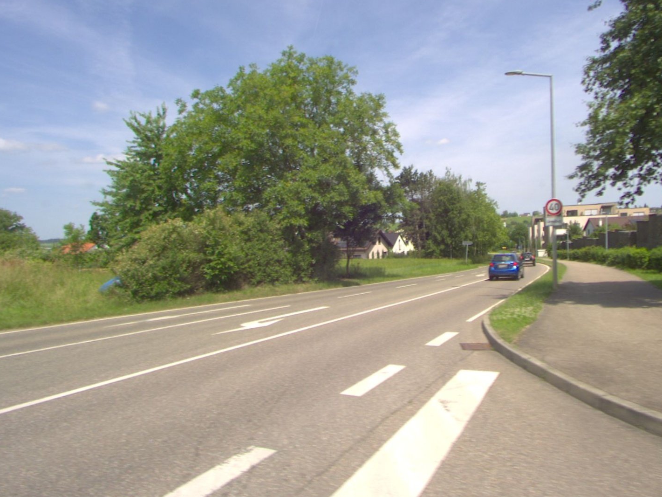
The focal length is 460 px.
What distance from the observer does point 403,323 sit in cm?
1020

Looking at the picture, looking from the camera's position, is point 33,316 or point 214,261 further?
point 214,261

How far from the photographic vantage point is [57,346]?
8.21m

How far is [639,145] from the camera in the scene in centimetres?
1104

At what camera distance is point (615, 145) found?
32.2 ft

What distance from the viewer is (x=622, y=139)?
30.6 feet

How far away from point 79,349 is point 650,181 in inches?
482

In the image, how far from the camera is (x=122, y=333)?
9.42 metres

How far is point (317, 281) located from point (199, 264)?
7.39 metres

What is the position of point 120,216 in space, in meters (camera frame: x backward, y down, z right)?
(-24.39, -1.55, -10.64)

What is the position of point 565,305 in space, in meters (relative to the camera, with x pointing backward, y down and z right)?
(-11.53, 1.43, 6.16)

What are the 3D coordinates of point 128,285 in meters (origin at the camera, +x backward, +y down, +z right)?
(-14.60, 1.10, -6.17)

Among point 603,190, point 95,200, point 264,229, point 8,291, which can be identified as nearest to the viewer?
point 603,190

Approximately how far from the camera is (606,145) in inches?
451

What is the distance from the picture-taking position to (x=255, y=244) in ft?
64.0

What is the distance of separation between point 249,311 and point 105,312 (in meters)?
3.82

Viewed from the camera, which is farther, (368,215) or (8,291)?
(368,215)

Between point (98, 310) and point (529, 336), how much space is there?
1125cm

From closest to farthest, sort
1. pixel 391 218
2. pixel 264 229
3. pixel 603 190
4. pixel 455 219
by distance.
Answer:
pixel 603 190
pixel 264 229
pixel 391 218
pixel 455 219

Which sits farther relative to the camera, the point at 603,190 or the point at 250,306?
the point at 250,306

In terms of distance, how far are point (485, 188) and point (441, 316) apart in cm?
6433

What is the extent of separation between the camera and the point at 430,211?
74.0 meters

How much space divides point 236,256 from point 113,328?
794 cm
